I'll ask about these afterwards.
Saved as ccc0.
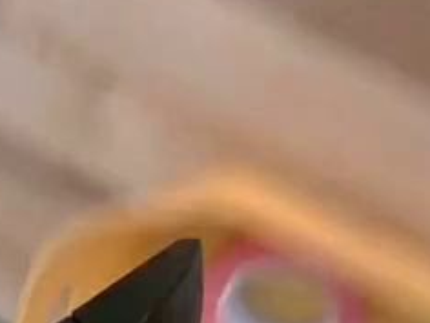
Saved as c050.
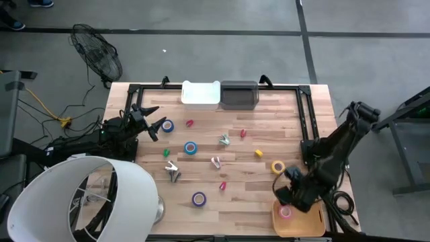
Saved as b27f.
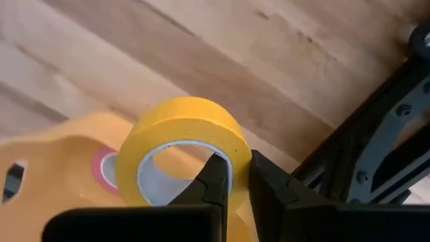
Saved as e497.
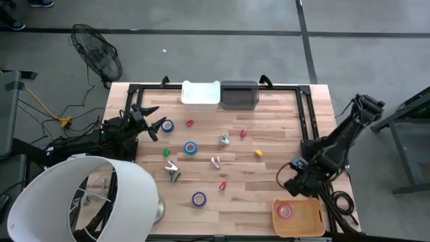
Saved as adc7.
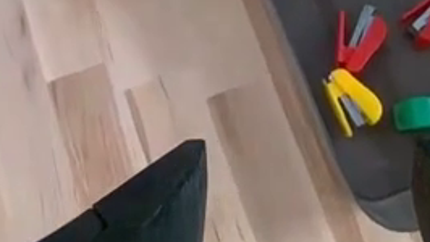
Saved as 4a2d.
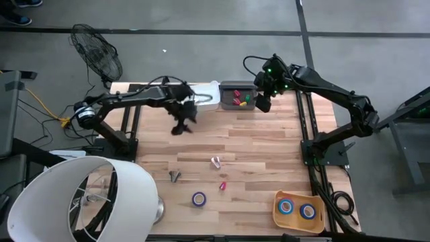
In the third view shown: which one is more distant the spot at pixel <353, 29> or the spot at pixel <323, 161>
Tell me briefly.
The spot at pixel <323, 161> lies farther out.
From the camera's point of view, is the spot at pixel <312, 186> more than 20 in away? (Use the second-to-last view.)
No
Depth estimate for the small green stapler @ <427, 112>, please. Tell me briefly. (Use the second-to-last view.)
Somewhere near 11.6 in.
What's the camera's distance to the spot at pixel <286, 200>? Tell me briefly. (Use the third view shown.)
I'd estimate 2.4 in.
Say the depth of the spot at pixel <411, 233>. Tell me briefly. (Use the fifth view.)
Roughly 12.3 in from the viewpoint.
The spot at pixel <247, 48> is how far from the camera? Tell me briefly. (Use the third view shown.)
Around 6.6 in.
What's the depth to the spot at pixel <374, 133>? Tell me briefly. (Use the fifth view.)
I'd say 12.5 in.
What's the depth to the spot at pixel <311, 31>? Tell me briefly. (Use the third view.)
I'd say 6.2 in.
